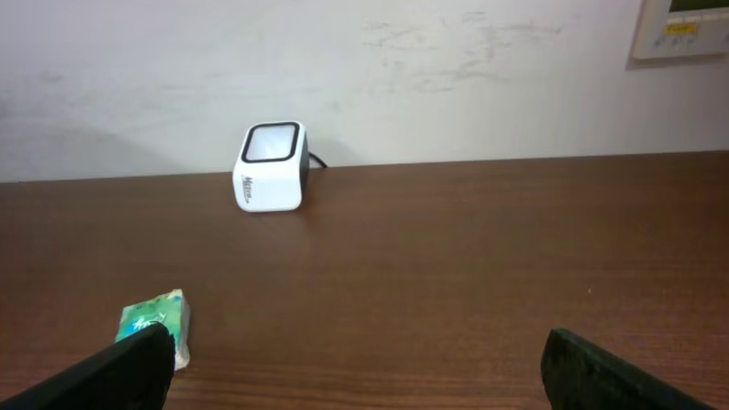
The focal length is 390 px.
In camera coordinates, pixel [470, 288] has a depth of 14.2 inches.
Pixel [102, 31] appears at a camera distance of 21.6 inches.
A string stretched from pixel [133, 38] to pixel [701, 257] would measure 29.4 inches.
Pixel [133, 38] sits 21.6 inches from the camera.
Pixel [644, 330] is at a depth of 12.0 inches.
